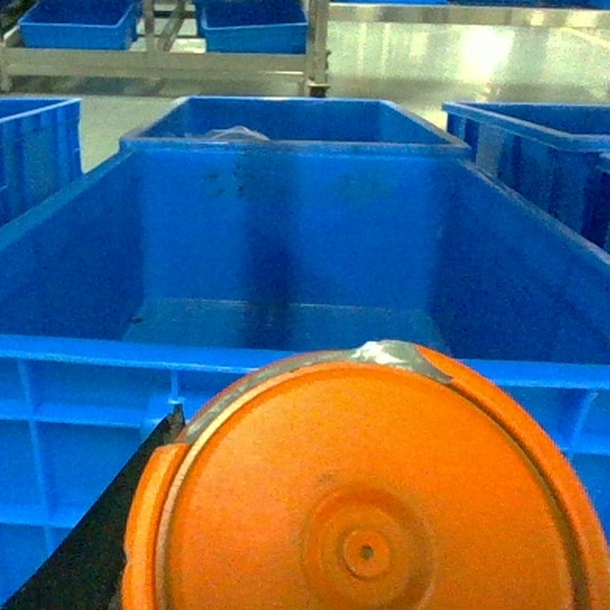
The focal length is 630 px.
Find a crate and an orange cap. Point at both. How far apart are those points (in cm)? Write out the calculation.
Crate: at (545, 150), depth ~ 67.5 cm
Orange cap: at (364, 501), depth ~ 6.1 cm
Gap in the image plane ~ 35.9 cm
Depth gap = 67.5 - 6.1 = 61.4 cm
Total distance = sqrt(gap in the image plane**2 + depth gap**2) = sqrt(35.9**2 + 61.4**2) = 71.1 cm
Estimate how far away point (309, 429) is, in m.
0.063
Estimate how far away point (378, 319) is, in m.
0.624
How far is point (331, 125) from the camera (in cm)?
102.8
